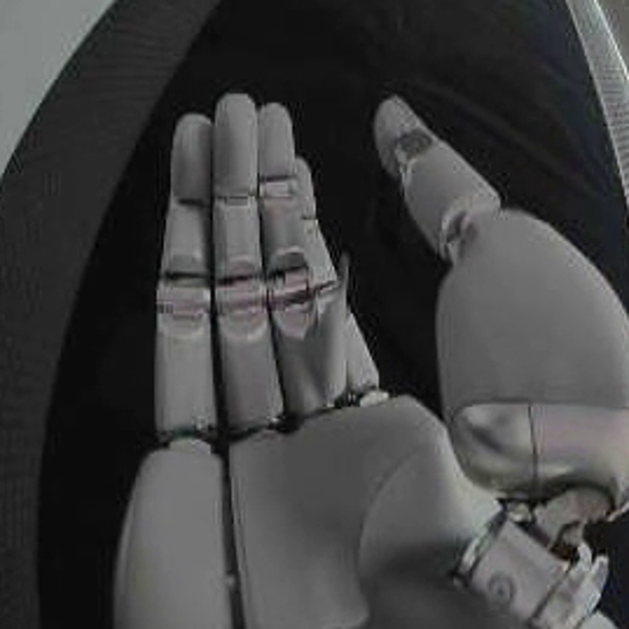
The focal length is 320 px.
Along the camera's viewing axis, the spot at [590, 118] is 113cm out.
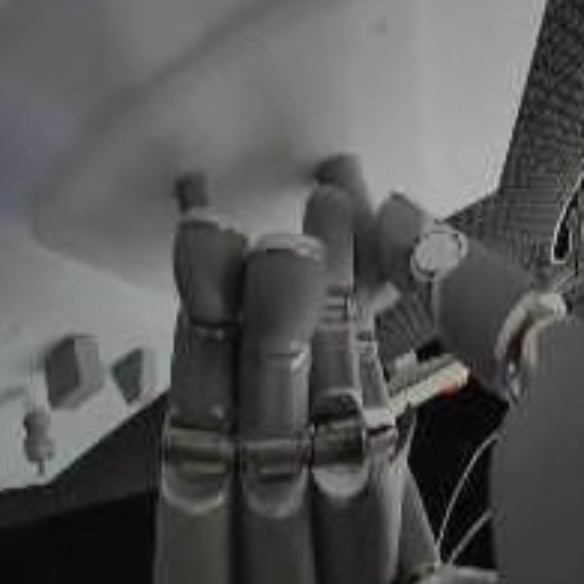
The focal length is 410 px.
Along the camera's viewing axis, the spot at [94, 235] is 12cm out.
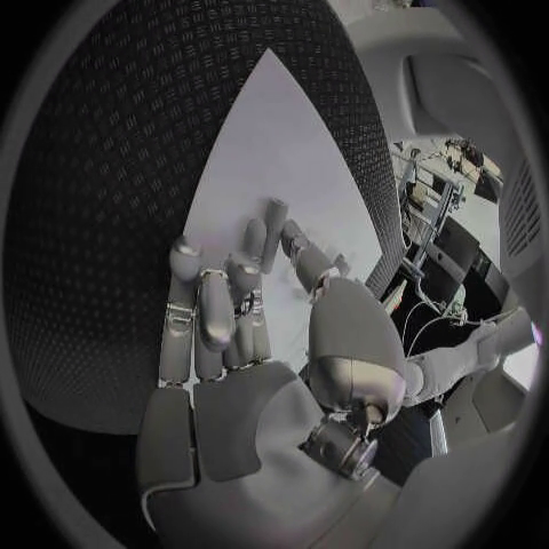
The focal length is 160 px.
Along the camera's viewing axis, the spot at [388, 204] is 23cm out.
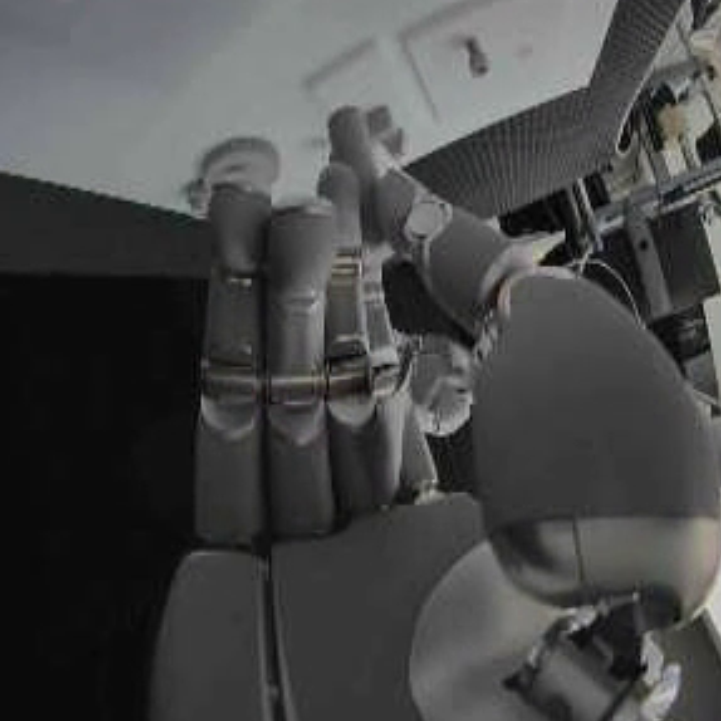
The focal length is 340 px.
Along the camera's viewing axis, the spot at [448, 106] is 24cm out.
